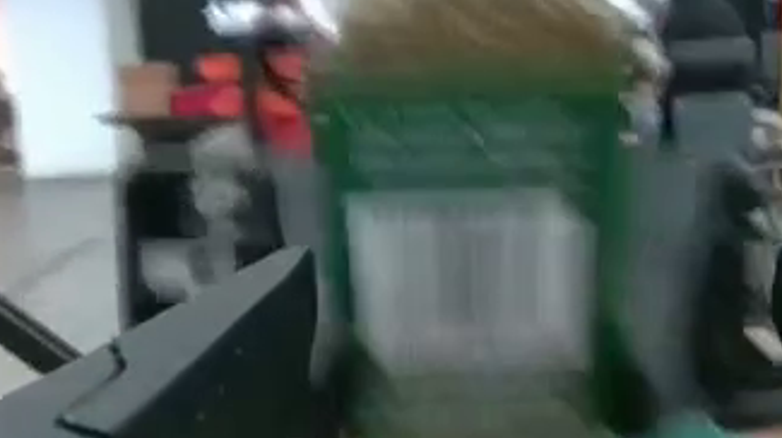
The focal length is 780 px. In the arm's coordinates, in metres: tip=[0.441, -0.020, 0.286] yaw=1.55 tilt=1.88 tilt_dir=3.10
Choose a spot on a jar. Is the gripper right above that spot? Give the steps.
Jar: at (465, 191)
Where the gripper would land: (543, 274)
Offset right in the picture ≈ -0.010 m
Offset up in the picture ≈ 0.001 m
Picture right, in the arm's axes = (cos(yaw), sin(yaw)) = (cos(1.55), sin(1.55)) = (0.021, 1.000)
Picture up, in the arm's axes = (-sin(yaw), cos(yaw)) = (-1.000, 0.021)
Move = offset right · picture right + offset up · picture up = -0.010 · (0.021, 1.000) + 0.001 · (-1.000, 0.021) = (-0.001, -0.010) m
New position = tip + move = (0.441, -0.020) + (-0.001, -0.010) = (0.440, -0.030) m
Length of the move = √((-0.001)² + (-0.010)²) = 0.010 m
Lined up (within 0.02 m)? 0.010 < 0.02, so yes
